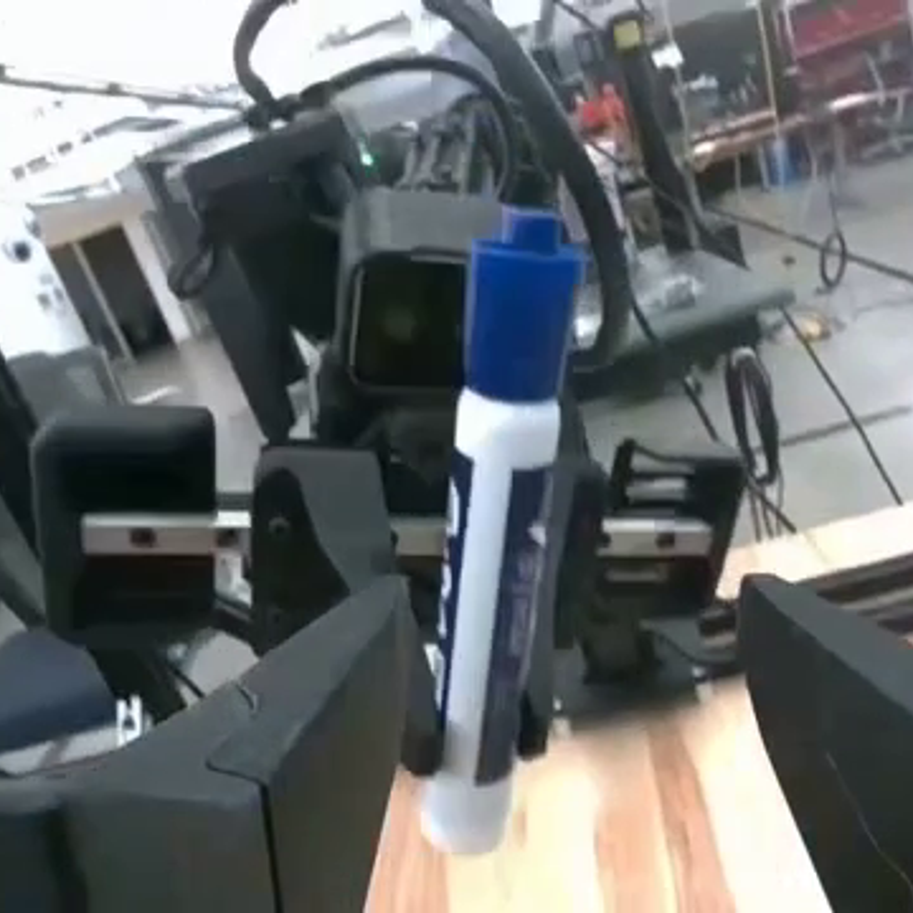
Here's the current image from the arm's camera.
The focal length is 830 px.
How far do I need to slide sideways to line up with the blue cap?
Left by 0.6 cm.
Based on the hand-eye camera, up or down to aim at the blue cap?
A) up B) down
A
Forward gap along the tool axis between gripper tips and the blue cap?
A) 4.5 cm B) 2.6 cm
B
